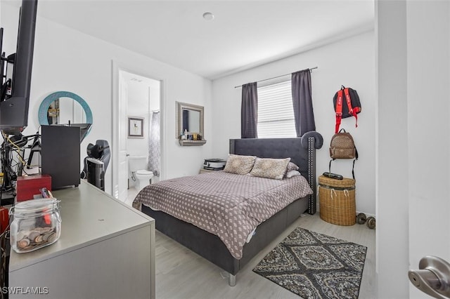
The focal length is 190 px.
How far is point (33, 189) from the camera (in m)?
1.054
